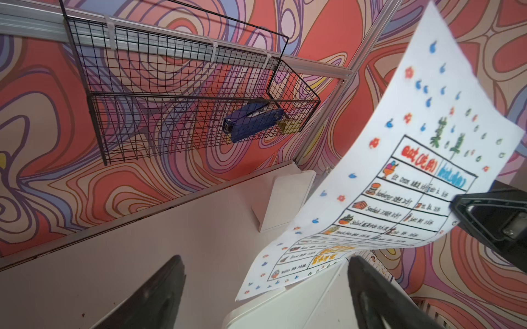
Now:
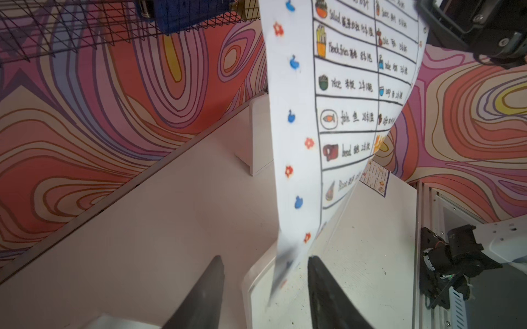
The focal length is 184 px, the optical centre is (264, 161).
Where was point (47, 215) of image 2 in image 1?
[110, 209]
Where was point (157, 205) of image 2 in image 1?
[179, 229]
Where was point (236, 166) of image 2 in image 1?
[249, 218]
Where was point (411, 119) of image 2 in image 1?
hidden
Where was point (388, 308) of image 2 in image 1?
out of view
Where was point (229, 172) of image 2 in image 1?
[242, 222]
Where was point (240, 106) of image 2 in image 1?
[268, 167]
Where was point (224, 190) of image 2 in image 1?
[233, 236]
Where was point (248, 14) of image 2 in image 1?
[286, 131]
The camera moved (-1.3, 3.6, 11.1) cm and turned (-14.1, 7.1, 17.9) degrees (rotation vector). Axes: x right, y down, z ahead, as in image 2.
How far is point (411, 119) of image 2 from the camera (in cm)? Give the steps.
Same point in image 1: hidden, so can't triangulate
Depth ≈ 62.8 cm
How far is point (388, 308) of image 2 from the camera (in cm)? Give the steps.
Same point in image 1: out of view, so can't triangulate
Depth ≈ 43.3 cm
